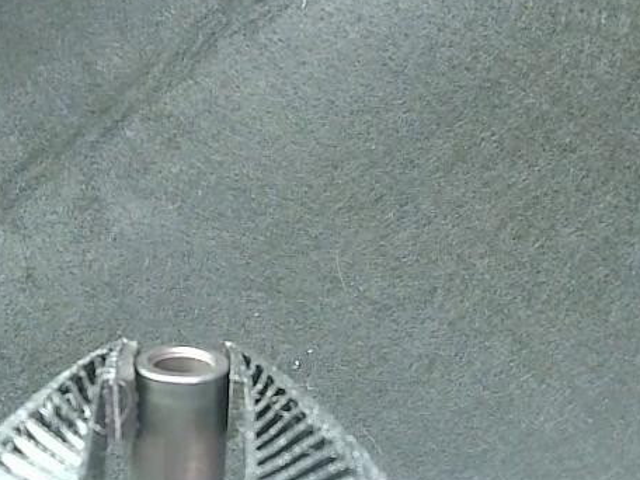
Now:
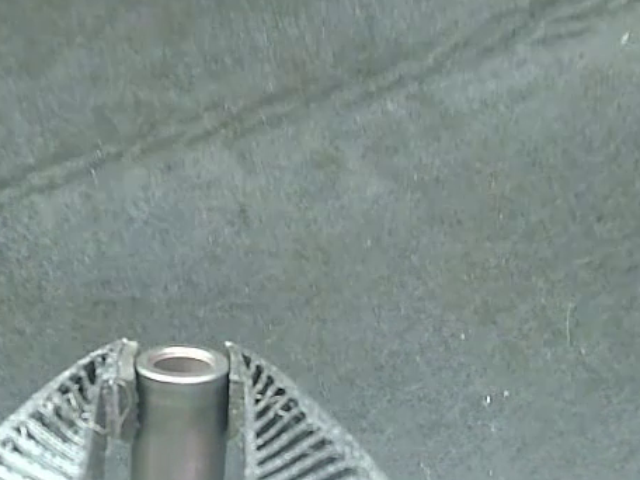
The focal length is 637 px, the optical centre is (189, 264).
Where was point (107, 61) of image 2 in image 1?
out of view
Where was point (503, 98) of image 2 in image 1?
[221, 93]
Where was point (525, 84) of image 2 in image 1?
[235, 74]
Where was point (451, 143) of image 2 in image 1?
[191, 147]
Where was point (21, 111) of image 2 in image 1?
out of view
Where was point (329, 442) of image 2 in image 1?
on the gripper
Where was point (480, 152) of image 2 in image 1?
[217, 146]
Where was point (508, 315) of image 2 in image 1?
[288, 281]
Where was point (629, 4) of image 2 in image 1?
out of view
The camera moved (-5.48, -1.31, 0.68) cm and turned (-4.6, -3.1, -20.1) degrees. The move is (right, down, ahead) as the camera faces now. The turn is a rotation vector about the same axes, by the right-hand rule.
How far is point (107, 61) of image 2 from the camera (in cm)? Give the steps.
In image 1: out of view, so can't triangulate
Estimated depth ≈ 23.4 cm
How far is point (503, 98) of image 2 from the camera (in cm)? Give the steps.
In image 1: (221, 93)
Lens distortion: small
Without the rotation = (221, 93) rotated by (4.6, 3.1, 20.1) degrees = (324, 65)
Disparity in x = 324 - 503 = -179 px
Pixels from centre = 324 - 189 = 135 px
Depth = (focal length × move right - pixels from centre × move ahead) / disparity = (637 × (-5.48) - 135 × 0.68) / (-179) = (-3490.76 - 91.8) / (-179) = -3582.56 / (-179) = 20.0 cm
